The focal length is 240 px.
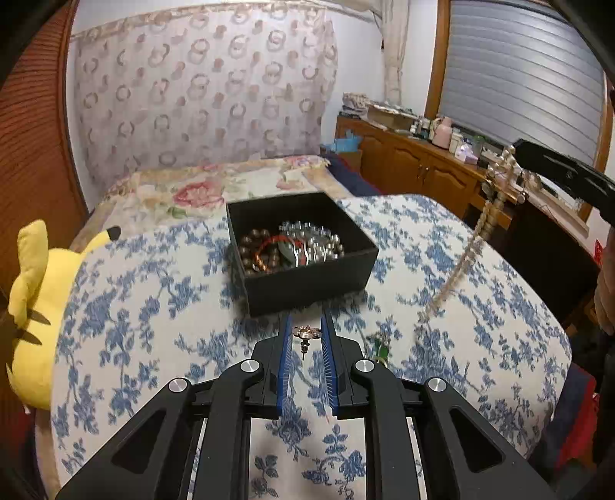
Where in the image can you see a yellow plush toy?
(35, 307)

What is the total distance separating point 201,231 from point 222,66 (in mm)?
1879

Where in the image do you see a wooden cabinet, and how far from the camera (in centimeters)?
[415,165], 139.2 centimeters

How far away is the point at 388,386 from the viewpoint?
0.219ft

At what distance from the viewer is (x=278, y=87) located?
5.260ft

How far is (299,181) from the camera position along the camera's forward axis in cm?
114.7

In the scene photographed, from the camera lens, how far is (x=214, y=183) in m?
1.07

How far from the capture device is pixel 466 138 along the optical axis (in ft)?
4.23

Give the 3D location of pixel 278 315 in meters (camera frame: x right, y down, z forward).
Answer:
(-0.028, 0.050, 0.219)

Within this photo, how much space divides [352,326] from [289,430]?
114 mm

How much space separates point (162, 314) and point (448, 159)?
154.1cm

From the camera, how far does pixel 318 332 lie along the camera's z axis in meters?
0.13

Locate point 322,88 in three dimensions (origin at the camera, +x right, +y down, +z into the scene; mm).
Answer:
(137, -1572, 1727)

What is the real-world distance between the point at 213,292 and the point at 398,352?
194 millimetres

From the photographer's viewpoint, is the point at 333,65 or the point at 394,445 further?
the point at 333,65

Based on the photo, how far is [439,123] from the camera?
1.31m

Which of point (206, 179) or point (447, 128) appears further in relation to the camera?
point (447, 128)

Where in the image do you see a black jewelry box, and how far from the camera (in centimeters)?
(308, 277), 20.2 centimeters

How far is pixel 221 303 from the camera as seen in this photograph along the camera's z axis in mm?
223

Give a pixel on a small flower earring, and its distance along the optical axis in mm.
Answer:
(306,334), 126 mm

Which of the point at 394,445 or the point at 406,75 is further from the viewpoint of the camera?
the point at 406,75
